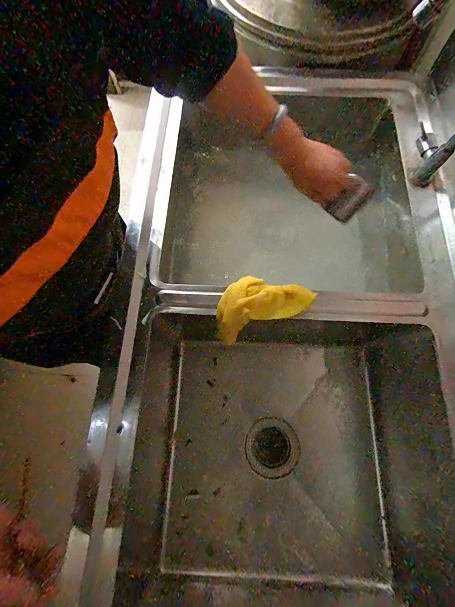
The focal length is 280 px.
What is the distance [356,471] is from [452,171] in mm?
616

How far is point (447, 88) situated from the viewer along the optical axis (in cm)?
54.0

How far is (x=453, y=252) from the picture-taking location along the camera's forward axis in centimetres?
47.8

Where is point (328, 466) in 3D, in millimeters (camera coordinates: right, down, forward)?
(213, 341, 608)

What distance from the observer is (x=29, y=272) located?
22.8 centimetres

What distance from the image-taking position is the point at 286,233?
27.23 inches

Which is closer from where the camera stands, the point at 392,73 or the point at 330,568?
the point at 330,568

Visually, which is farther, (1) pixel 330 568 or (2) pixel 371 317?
(1) pixel 330 568

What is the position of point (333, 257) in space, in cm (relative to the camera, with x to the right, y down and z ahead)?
(25.3, -11.1, 66.4)

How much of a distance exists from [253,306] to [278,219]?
335 millimetres

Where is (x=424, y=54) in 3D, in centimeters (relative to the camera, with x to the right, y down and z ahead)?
(39.6, -50.3, 54.2)

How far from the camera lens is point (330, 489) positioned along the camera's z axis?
59.2 cm

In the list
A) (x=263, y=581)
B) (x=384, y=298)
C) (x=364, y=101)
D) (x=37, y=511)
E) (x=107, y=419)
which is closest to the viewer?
(x=37, y=511)

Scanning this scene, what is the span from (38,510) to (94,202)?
1.075 ft

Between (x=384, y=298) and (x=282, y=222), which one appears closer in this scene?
(x=384, y=298)

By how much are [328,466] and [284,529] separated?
5.82 inches

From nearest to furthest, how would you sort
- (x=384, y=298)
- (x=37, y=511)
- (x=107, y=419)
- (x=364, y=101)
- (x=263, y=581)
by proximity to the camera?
(x=37, y=511) < (x=107, y=419) < (x=384, y=298) < (x=263, y=581) < (x=364, y=101)

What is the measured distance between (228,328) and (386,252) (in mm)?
387

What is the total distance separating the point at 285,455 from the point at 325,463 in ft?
0.273

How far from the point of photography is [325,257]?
0.673m

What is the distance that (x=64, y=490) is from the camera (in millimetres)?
340

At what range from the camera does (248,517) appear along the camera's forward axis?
579 millimetres

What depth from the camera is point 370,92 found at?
60.0 cm
